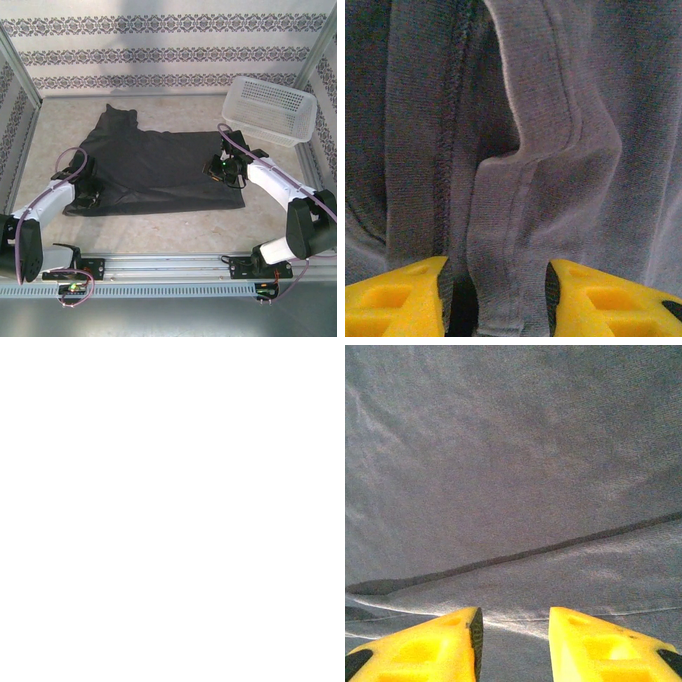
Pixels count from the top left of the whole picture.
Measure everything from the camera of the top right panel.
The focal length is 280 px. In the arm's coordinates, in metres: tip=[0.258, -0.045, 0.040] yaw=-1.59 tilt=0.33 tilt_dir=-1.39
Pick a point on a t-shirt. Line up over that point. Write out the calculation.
T-shirt: pixel (508, 232)
Going straight down, the gripper lands at: (487, 246)
Gap right in the image ~ 0.009 m
Gap up in the image ~ 0.004 m
Image right, in the arm's axes = (cos(yaw), sin(yaw)) = (cos(-1.59), sin(-1.59)) = (-0.019, -1.000)
Image up, in the arm's axes = (-sin(yaw), cos(yaw)) = (1.000, -0.019)
Move = gap right * image right + gap up * image up = 0.009 * (-0.019, -1.000) + 0.004 * (1.000, -0.019) = (0.004, -0.009) m
Goal = tip + move = (0.258, -0.045) + (0.004, -0.009) = (0.262, -0.054) m
Distance to move = sqrt(0.004**2 + (-0.009)**2) = 0.010 m
Lined up to begin with (within 0.02 m)? 0.010 < 0.02, so yes
